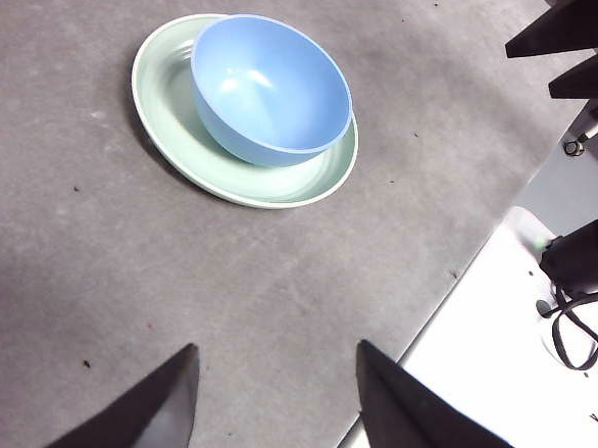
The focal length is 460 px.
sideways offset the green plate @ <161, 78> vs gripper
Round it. left 10 cm
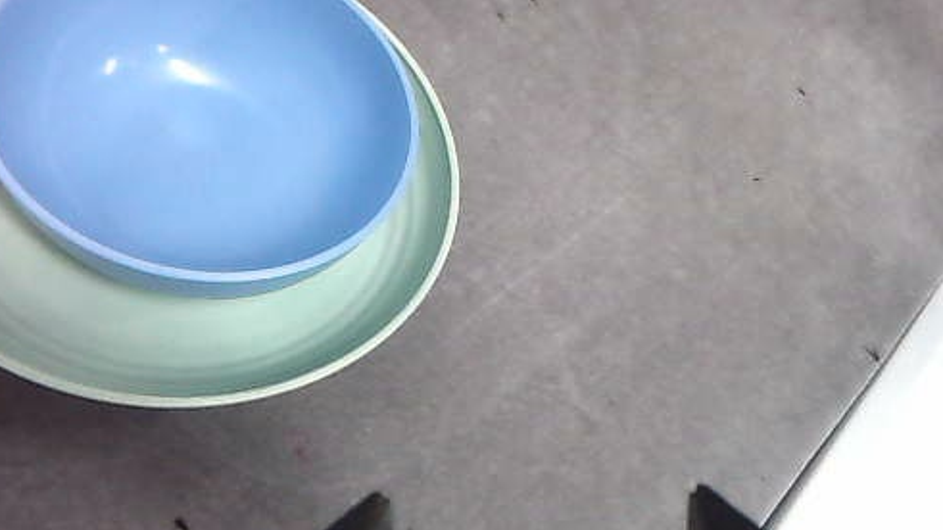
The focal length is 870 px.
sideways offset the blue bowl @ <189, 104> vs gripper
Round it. left 14 cm
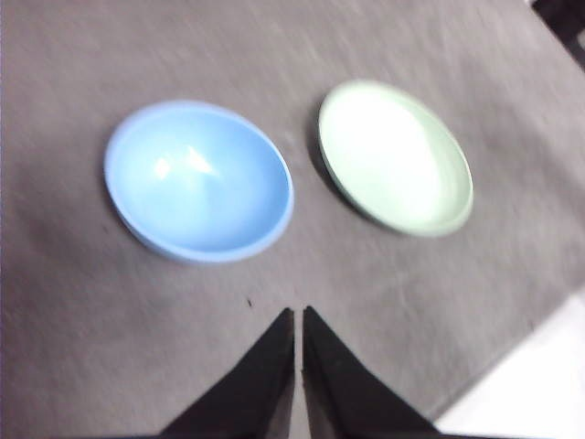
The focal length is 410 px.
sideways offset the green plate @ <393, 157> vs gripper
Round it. right 11 cm
